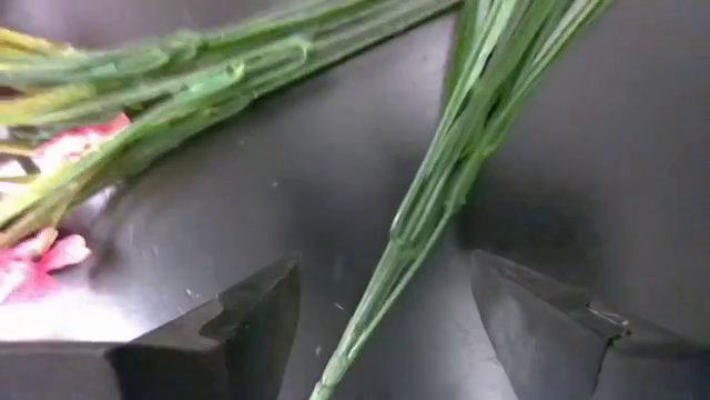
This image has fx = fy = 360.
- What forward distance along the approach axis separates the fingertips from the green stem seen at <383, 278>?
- 1.4 cm
